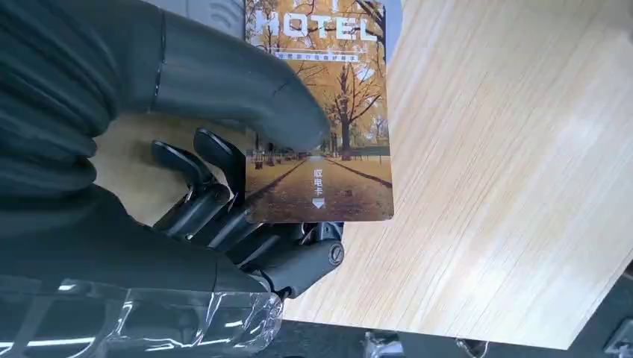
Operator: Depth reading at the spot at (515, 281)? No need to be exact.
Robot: ~10 in
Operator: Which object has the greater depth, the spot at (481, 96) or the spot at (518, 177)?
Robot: The spot at (518, 177)
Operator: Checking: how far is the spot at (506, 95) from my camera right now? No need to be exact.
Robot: ~7 in
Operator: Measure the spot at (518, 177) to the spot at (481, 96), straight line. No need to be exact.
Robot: ~3 in
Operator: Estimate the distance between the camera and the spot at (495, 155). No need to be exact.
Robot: ~7 in
